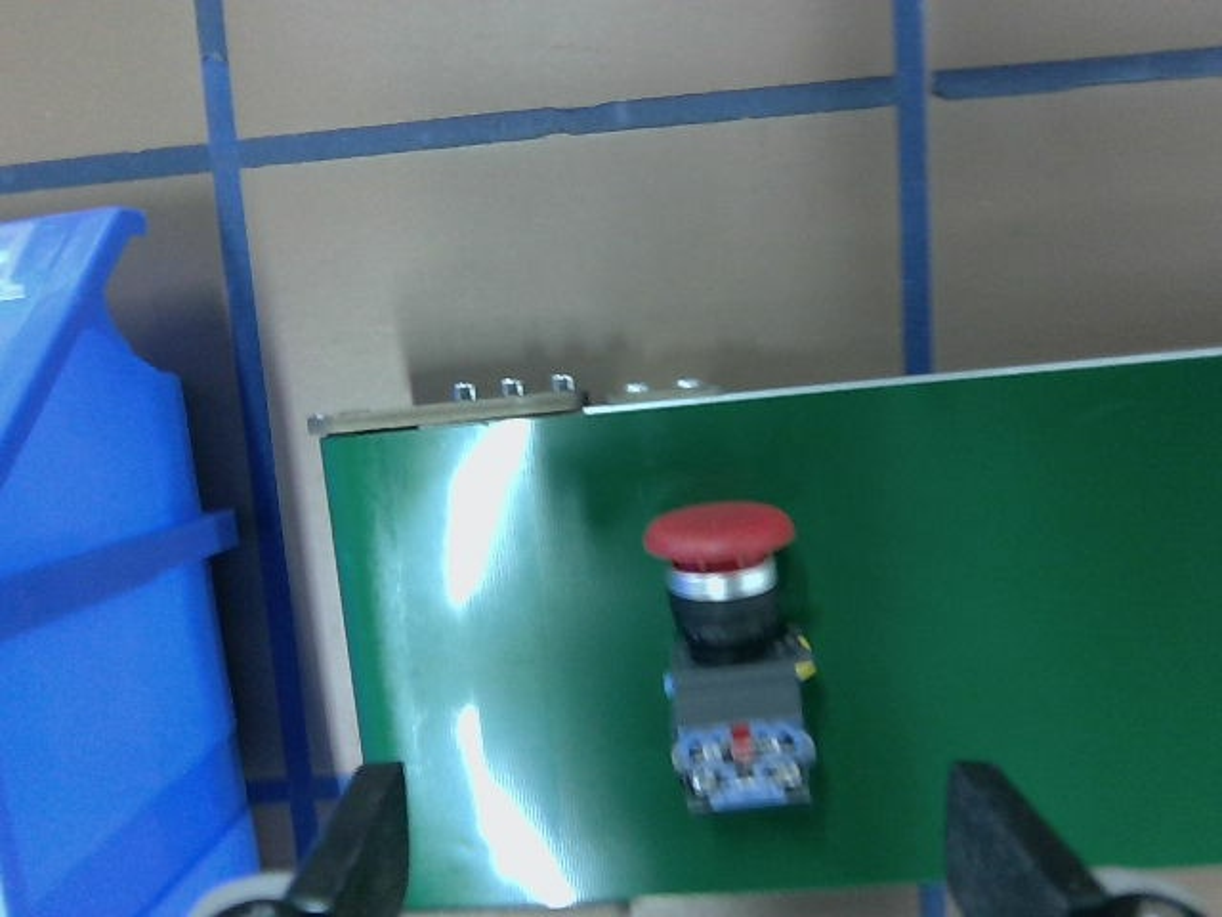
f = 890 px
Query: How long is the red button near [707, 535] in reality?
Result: approx. 1.6 inches
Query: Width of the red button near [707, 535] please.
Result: approx. 0.8 inches
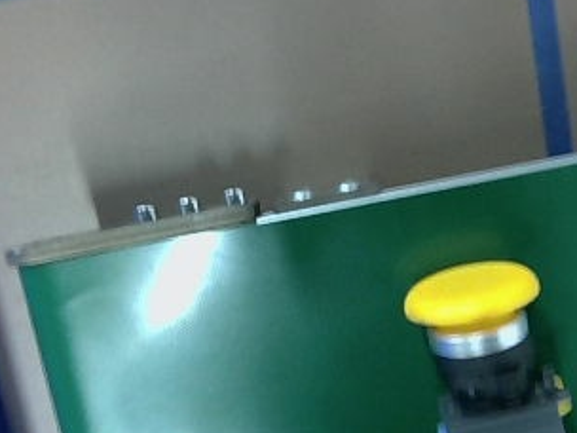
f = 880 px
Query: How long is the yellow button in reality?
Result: approx. 1.6 inches
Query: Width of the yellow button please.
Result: approx. 0.8 inches
